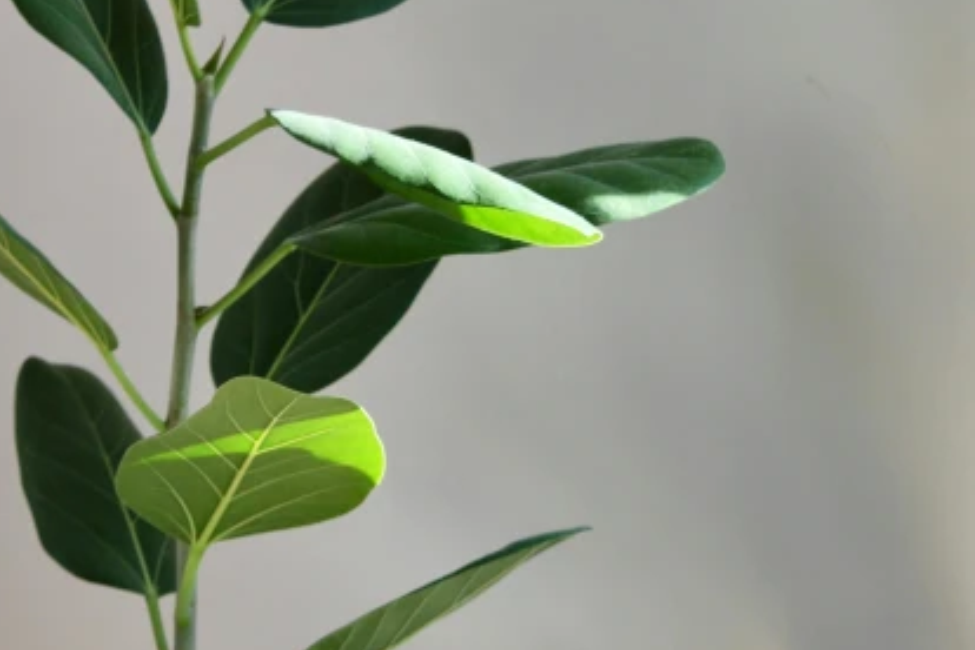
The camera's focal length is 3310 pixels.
the spot at x=768, y=618 further from lens than the dark green leaf near x=549, y=177
Return a boolean.
Answer: true
The spot at x=679, y=505 is how far from the camera? In meters, please.
Answer: 1.95
Give me the range from the camera to the potted plant near x=140, y=514. In meters, please.
Answer: 1.66
How far off is the spot at x=559, y=599 from whoever took this picture? In meters, please.
Answer: 2.00
I want to know how far the spot at x=45, y=187 is from the camera. In meters, please.
Answer: 2.25
